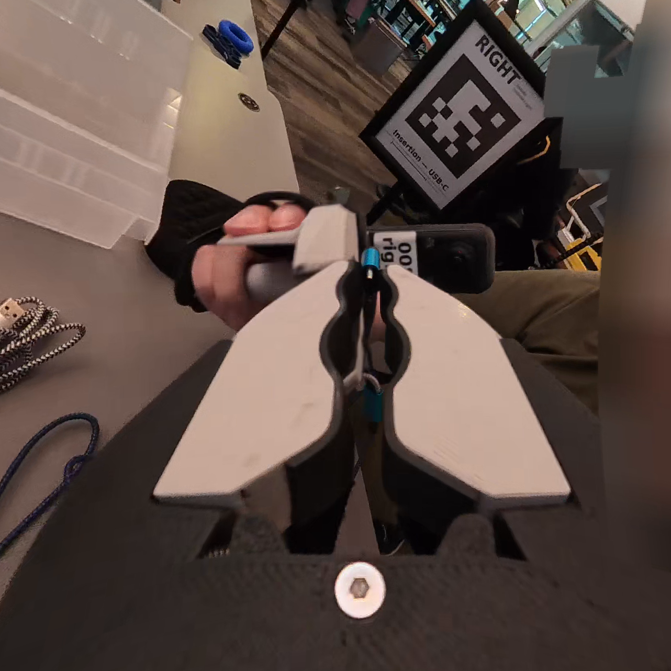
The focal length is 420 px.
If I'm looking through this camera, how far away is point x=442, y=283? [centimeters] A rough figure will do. 27
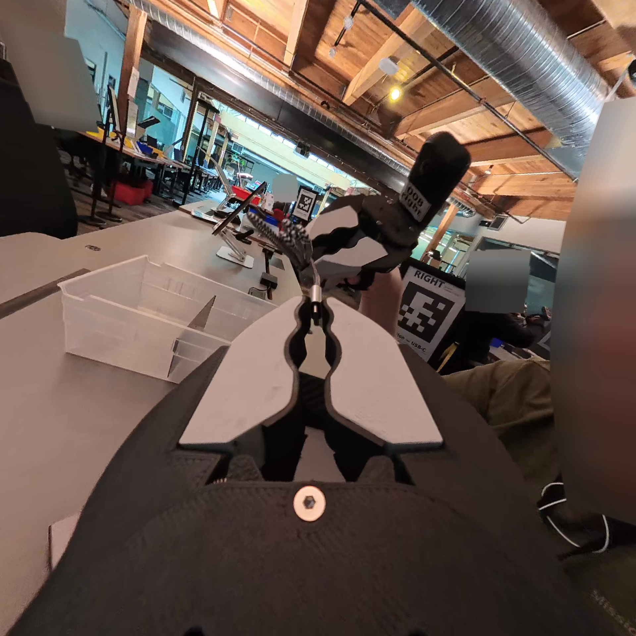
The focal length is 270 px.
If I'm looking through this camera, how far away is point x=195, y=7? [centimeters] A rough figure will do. 410
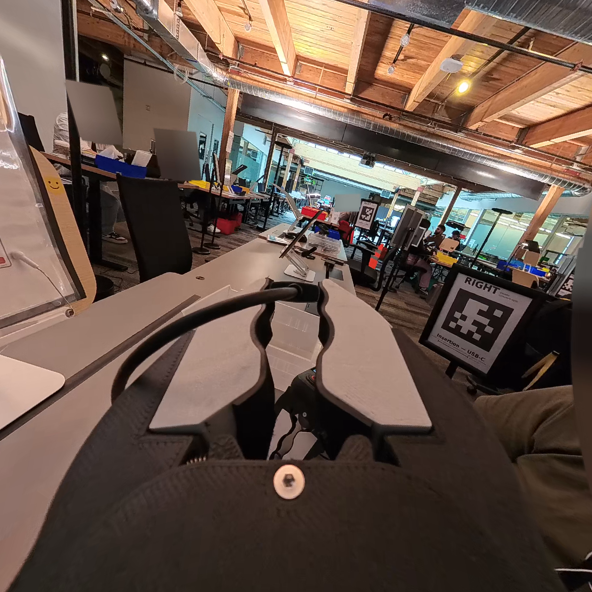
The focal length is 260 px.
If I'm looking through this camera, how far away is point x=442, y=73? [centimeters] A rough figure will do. 363
